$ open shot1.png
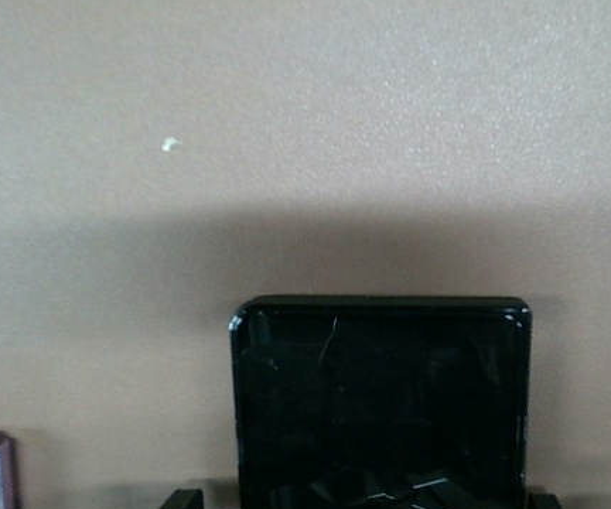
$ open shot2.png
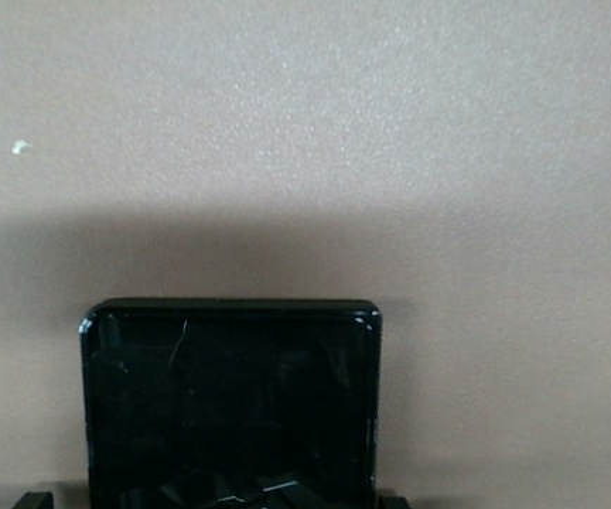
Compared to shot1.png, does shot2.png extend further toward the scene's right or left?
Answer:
right
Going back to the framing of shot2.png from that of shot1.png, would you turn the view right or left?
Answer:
right
